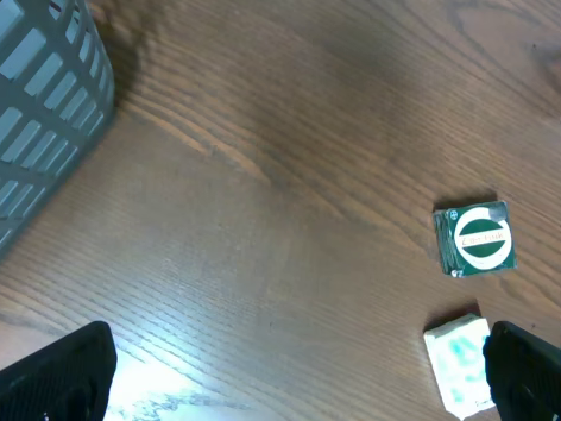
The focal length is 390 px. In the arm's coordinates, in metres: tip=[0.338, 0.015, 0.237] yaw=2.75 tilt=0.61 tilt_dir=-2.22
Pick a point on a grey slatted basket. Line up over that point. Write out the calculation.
Grey slatted basket: pixel (14, 75)
Going straight down, the gripper lands at: (244, 284)
Gap right in the picture ≈ -0.115 m
Gap up in the picture ≈ 0.102 m
Picture right, in the arm's axes = (cos(yaw), sin(yaw)) = (cos(2.75), sin(2.75)) = (-0.924, 0.382)
Picture up, in the arm's axes = (-sin(yaw), cos(yaw)) = (-0.382, -0.924)
Move = gap right * picture right + gap up * picture up = -0.115 * (-0.924, 0.382) + 0.102 * (-0.382, -0.924) = (0.067, -0.138) m
Target = tip + move = (0.338, 0.015) + (0.067, -0.138) = (0.405, -0.123) m
Length of the move = sqrt(0.067^2 + (-0.138)^2) = 0.153 m
Already lined up (within 0.02 m)? 0.153 >= 0.02, so no
